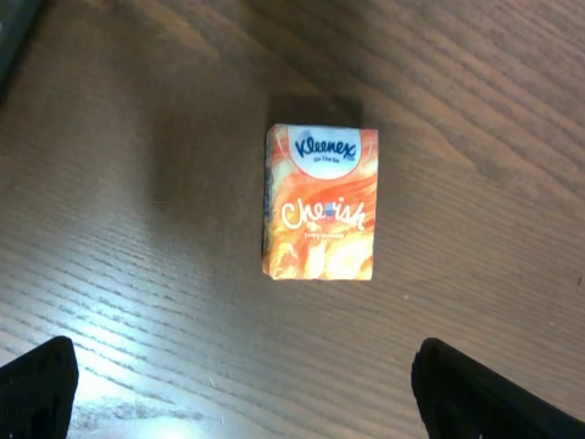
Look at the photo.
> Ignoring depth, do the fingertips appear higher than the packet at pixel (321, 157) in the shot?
no
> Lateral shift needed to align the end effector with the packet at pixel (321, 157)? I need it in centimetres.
right by 3.8 cm
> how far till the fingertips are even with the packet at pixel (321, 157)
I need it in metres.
around 0.110 m
